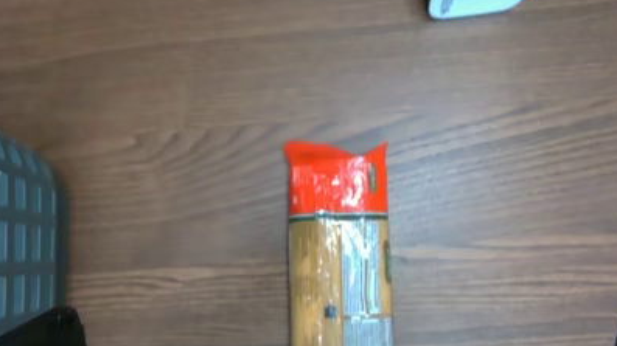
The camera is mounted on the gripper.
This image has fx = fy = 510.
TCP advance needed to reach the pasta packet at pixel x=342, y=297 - 24 centimeters
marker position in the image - no marker in this image
